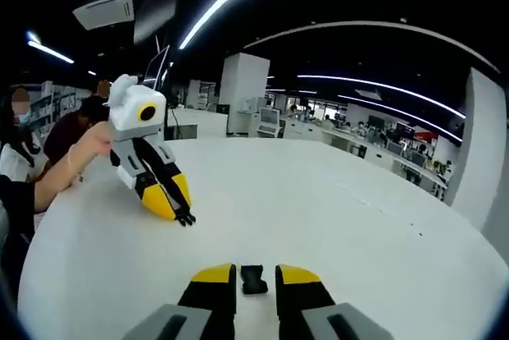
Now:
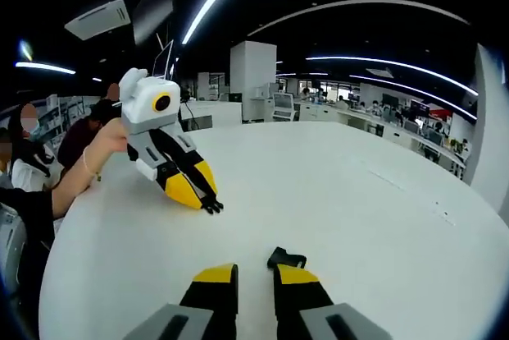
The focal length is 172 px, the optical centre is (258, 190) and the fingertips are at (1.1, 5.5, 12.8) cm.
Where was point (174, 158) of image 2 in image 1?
[154, 168]
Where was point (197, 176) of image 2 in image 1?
[173, 188]
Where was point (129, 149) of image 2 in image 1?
[112, 155]
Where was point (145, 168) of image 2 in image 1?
[125, 176]
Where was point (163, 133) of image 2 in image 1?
[145, 142]
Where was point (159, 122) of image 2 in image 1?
[142, 132]
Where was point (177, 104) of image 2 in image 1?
[162, 115]
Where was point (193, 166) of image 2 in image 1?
[171, 178]
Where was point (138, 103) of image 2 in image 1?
[125, 110]
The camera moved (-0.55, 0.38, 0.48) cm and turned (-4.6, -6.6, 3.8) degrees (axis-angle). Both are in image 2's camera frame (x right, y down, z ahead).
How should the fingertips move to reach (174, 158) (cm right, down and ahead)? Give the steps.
Same point in image 1: (154, 168)
Lens distortion: too large to triangulate
Depth ≈ 21.9 cm
Right of the camera ≈ -11.7 cm
Down from the camera ≈ -4.5 cm
From the fingertips = (right, down, depth) - fingertips = (-11.7, -4.5, 21.9) - (1.1, 5.5, 12.8) = (-12.8, -10.0, 9.1) cm
Between the fingers? no
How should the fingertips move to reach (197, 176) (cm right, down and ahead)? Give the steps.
Same point in image 1: (173, 188)
Lens distortion: small
Corrected for the turn = (173, 188) rotated by (4.6, 6.6, -3.8) degrees = (196, 179)
Shift in y = 179 - 176 = 3 px, too small to triangulate
Depth ≈ 21.7 cm
Right of the camera ≈ -8.1 cm
Down from the camera ≈ -1.9 cm
From the fingertips = (right, down, depth) - fingertips = (-8.1, -1.9, 21.7) - (1.1, 5.5, 12.8) = (-9.2, -7.4, 8.9) cm
Between the fingers? no
